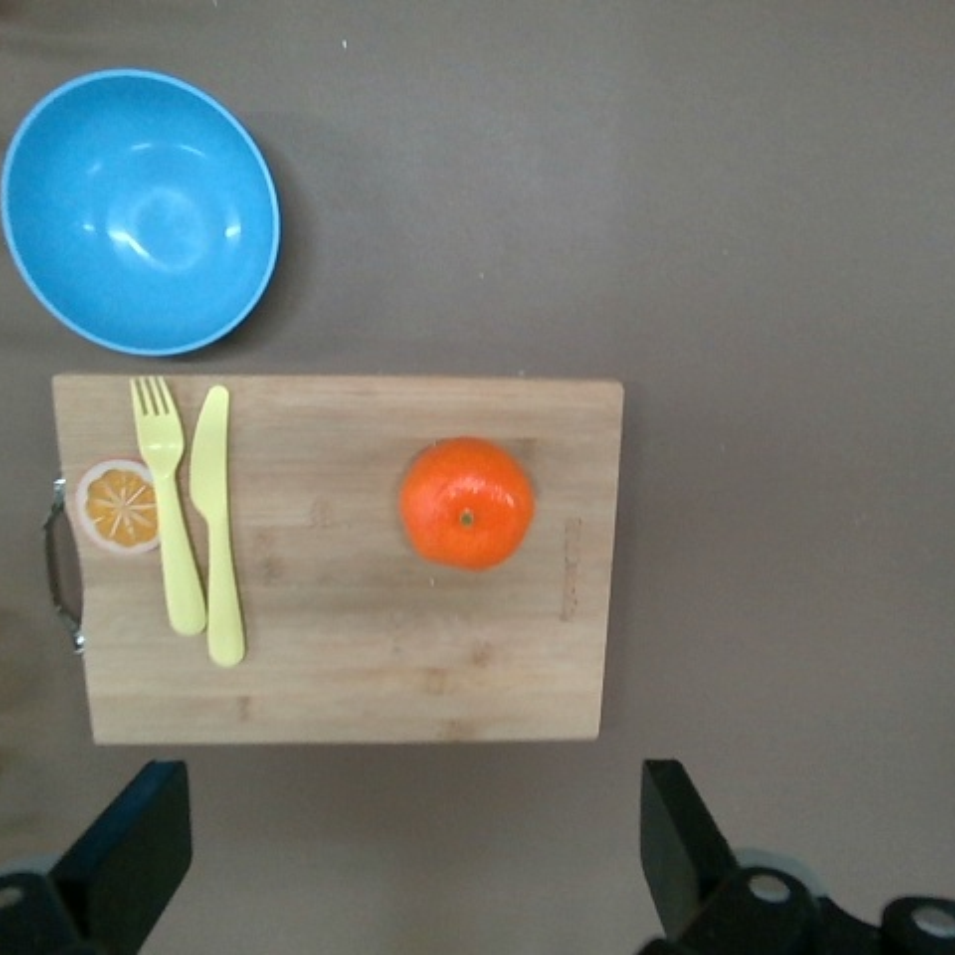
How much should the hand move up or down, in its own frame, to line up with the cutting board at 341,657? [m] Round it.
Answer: 0.07 m down
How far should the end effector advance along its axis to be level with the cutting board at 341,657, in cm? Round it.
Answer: approx. 32 cm
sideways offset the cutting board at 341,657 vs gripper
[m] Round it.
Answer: 0.07 m to the left
